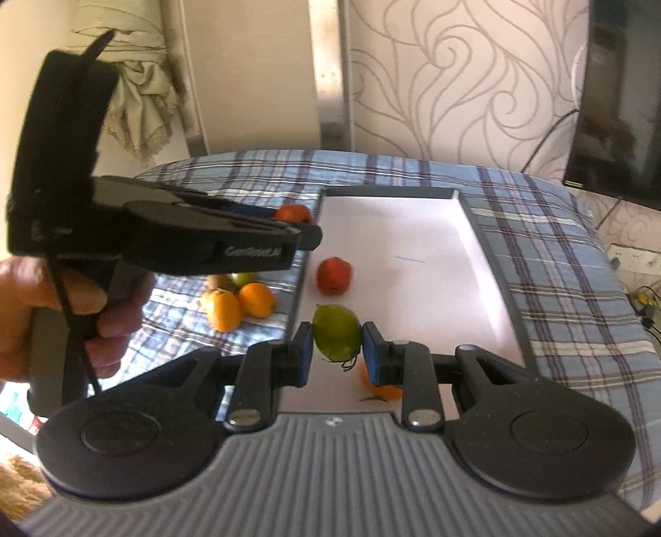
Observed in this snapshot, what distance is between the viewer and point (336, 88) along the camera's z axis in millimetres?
488

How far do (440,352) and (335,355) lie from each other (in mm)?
128

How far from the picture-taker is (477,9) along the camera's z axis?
1.166 feet

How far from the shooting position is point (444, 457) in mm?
45

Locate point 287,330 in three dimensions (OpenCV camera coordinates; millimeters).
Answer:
(-30, 44, 211)

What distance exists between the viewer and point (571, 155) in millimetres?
418

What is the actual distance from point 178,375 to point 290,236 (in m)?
0.076

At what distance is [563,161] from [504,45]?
0.283m

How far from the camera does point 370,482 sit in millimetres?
41

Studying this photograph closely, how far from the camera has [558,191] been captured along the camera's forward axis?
0.411m

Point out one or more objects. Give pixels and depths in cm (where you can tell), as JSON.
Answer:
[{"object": "green lime", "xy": [337, 337], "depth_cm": 13.4}, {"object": "blue plaid cloth", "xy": [557, 256], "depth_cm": 30.0}, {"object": "red fruit", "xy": [334, 275], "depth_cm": 26.7}, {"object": "orange", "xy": [390, 393]}]

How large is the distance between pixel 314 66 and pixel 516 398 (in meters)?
0.580

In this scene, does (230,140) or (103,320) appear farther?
(230,140)

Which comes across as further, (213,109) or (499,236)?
(213,109)

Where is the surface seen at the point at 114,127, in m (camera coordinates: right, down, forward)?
(-0.439, -0.277, 0.457)

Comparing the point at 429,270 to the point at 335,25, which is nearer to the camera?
the point at 429,270

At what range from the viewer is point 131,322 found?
12.5cm

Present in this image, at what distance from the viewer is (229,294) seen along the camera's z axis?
255 millimetres
